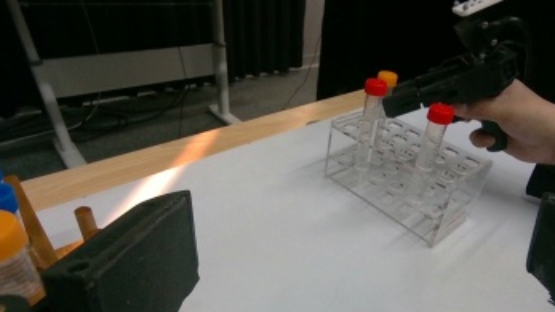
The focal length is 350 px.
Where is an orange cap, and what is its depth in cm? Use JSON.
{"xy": [8, 234], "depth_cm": 13.7}
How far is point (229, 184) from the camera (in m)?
0.39
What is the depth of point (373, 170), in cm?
36.8
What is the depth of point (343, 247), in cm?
32.7
